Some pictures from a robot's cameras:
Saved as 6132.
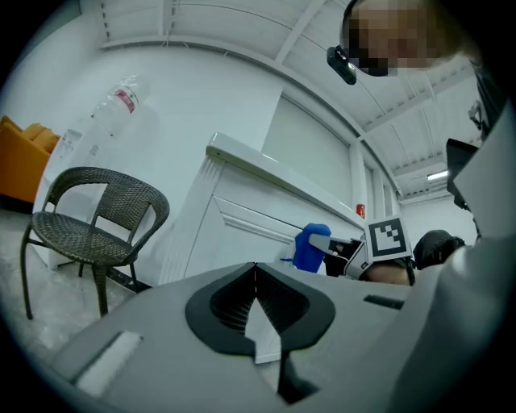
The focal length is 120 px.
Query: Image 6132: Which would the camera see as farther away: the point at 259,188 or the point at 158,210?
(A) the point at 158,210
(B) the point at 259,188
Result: A
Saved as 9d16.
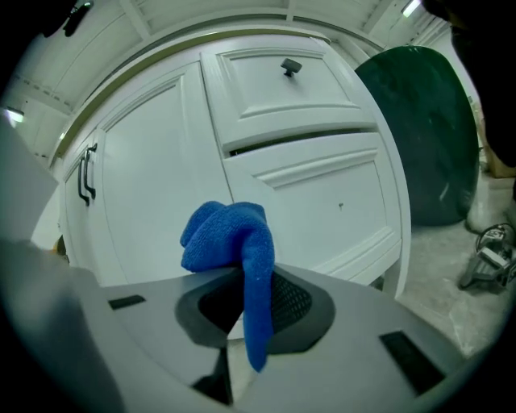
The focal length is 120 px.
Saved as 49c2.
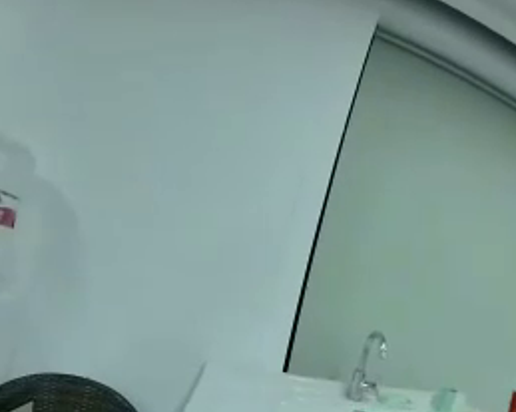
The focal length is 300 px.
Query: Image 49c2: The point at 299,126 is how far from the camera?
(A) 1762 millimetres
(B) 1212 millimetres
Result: B
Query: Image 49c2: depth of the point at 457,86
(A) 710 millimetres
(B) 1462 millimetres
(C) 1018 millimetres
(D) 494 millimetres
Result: B
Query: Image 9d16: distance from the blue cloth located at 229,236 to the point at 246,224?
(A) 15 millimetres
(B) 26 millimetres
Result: A
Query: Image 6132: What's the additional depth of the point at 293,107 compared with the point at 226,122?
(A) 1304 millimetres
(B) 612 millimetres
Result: B
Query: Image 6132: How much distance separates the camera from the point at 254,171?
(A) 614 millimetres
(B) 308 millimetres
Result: B
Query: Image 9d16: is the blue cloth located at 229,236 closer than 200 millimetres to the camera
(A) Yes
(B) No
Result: A
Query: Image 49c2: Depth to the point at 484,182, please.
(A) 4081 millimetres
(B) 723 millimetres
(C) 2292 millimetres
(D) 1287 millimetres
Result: D
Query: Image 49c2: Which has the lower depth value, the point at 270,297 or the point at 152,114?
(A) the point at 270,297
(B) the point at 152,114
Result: A
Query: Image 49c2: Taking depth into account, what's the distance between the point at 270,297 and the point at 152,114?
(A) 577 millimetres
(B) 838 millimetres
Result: B
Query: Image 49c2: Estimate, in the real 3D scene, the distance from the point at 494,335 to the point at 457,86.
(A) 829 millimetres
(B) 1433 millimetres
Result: B
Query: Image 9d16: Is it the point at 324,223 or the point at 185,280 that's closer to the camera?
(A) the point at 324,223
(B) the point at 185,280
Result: B
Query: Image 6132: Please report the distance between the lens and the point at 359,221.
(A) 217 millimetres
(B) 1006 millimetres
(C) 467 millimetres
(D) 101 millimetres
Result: C
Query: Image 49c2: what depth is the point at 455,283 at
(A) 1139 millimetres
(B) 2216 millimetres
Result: A
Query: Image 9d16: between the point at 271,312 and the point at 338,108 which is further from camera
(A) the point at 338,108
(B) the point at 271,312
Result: A
